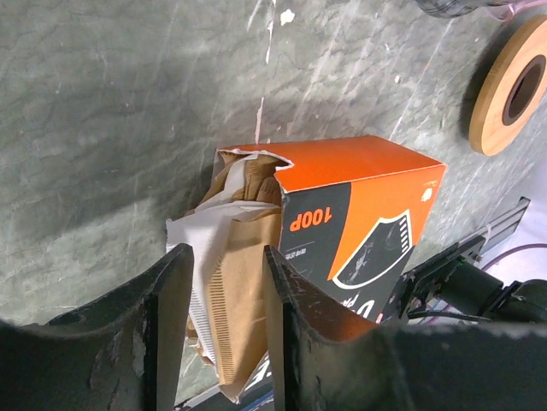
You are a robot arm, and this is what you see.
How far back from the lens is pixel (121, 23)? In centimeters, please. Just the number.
12.6
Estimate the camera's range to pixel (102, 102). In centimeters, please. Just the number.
13.3
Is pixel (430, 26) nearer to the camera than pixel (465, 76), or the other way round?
pixel (430, 26)
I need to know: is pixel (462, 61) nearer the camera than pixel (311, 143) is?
no
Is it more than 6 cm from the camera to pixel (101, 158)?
yes
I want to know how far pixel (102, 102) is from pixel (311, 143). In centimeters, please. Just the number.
11.8
